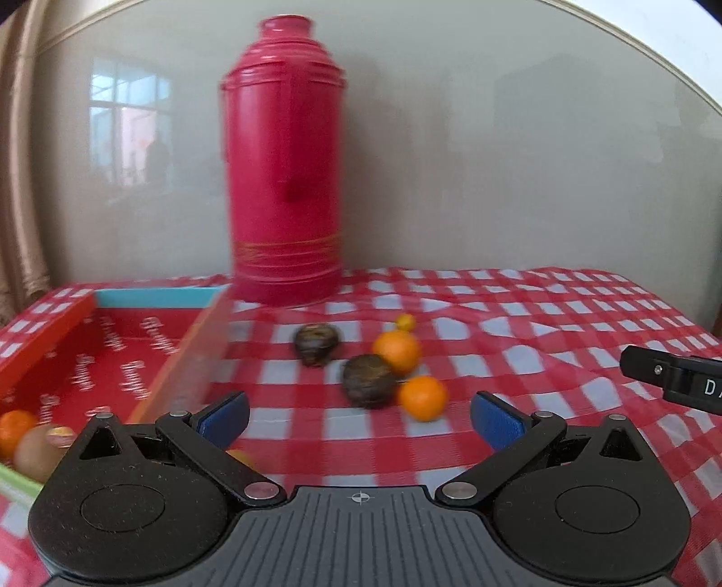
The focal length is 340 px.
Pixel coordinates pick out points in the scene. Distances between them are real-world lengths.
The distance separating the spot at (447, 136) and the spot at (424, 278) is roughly 23.0 cm.
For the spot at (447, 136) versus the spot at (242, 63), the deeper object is the spot at (447, 136).
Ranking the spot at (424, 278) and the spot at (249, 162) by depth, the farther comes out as the spot at (424, 278).
